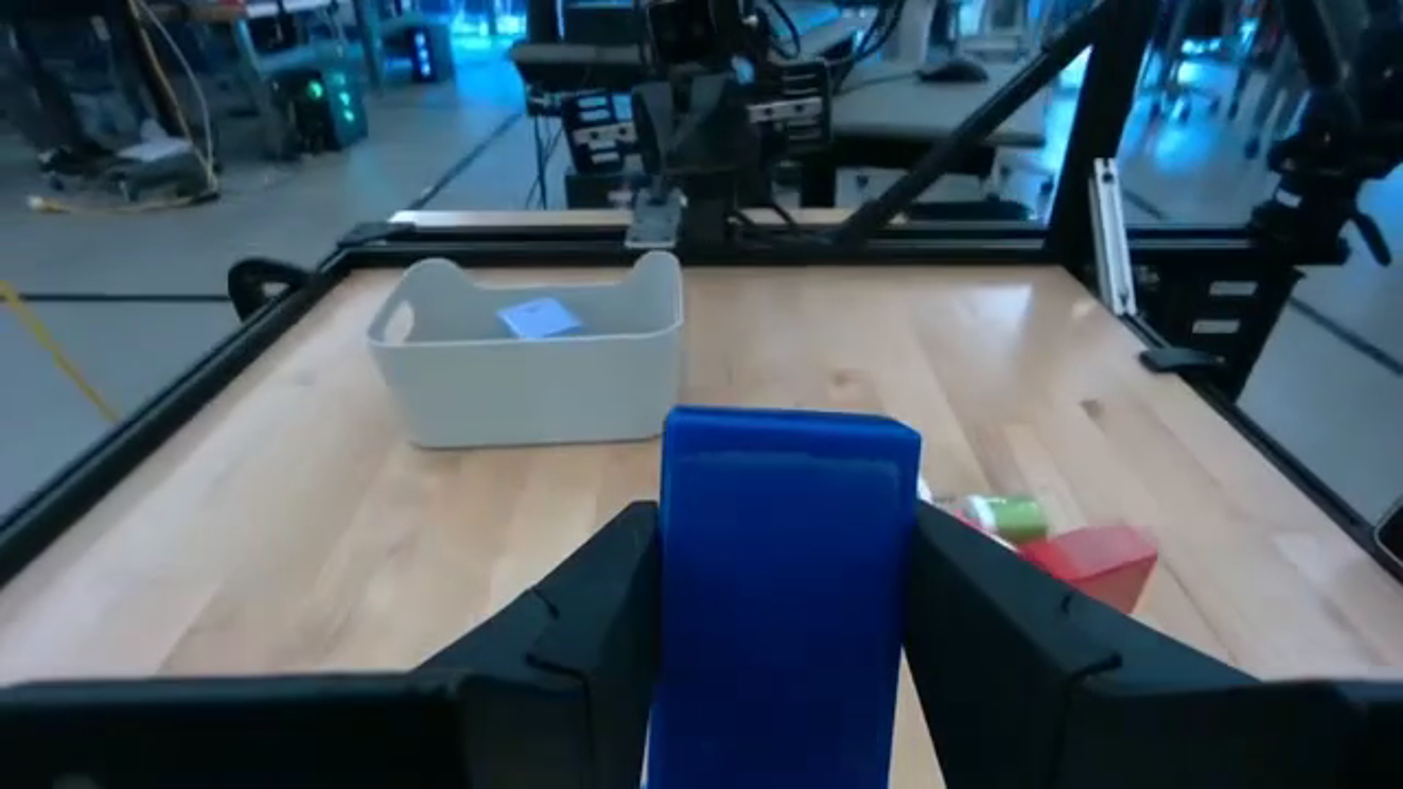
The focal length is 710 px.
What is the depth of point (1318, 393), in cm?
194.8
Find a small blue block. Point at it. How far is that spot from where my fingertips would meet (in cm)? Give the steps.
Where the fingertips would meet: at (773, 524), depth ≈ 11.0 cm
Small blue block: at (538, 318), depth ≈ 49.8 cm
Forward = object depth - fingertip depth = 49.8 - 11.0 = 38.8 cm
Right of the fingertips ≈ -12.9 cm
Down from the fingertips ≈ -7.6 cm
Distance = sqrt(forward^2 + right^2 + down^2) = sqrt(38.8^2 + (-12.9)^2 + (-7.6)^2) = 41.6 cm
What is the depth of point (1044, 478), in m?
0.437
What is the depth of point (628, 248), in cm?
71.4
